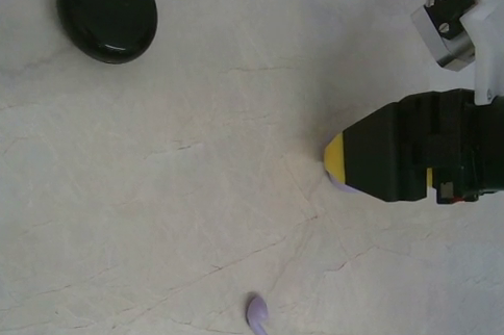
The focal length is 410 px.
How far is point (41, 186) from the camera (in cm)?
19.9
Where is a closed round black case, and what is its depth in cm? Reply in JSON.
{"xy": [107, 16], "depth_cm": 19.3}
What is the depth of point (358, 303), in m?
0.357
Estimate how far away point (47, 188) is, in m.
0.201
